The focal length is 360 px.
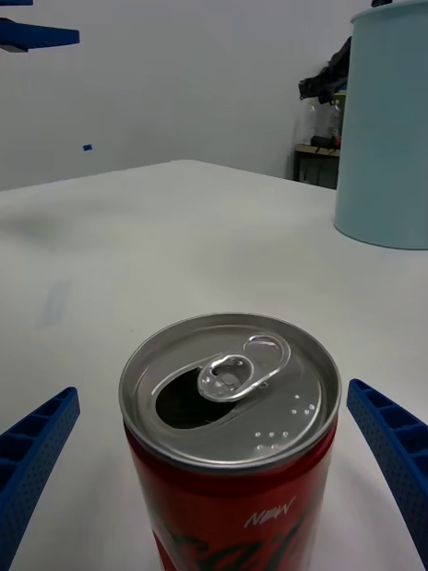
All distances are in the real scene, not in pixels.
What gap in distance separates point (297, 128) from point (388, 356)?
1.844m

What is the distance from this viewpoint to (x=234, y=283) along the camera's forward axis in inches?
13.49

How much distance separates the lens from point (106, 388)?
0.226 metres

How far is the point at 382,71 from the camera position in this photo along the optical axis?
1.117ft

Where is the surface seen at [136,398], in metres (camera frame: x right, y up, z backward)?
(-0.018, -0.026, -0.083)

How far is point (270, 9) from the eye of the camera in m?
1.505

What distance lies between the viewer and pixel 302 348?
0.094 m

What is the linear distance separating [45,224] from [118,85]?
95.3 cm

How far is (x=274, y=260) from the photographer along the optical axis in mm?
384

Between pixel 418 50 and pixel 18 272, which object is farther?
pixel 18 272

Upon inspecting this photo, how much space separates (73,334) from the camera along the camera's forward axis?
0.919 ft

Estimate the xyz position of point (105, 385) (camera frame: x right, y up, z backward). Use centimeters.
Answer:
(-6.9, -6.4, -22.9)

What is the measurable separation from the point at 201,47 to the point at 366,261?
4.450 ft

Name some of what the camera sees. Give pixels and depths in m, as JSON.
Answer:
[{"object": "can", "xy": [231, 437], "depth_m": 0.073}]

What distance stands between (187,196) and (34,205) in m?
0.261

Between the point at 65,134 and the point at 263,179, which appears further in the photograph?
the point at 65,134

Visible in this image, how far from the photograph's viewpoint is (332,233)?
446mm

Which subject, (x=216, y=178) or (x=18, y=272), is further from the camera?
(x=216, y=178)
